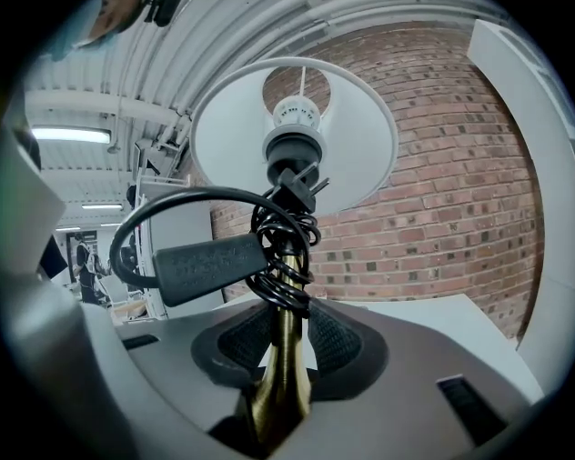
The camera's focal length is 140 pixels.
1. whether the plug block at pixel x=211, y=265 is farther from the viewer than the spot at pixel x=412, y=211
No
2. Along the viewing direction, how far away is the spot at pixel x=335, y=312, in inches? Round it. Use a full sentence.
Relative to the camera, the spot at pixel x=335, y=312 sits at a depth of 3 in.
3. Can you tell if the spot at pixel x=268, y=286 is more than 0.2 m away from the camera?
No
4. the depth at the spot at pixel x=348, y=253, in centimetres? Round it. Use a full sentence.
In this image, the depth of the spot at pixel x=348, y=253 is roughly 59 cm.
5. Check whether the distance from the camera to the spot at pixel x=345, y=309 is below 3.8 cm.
No
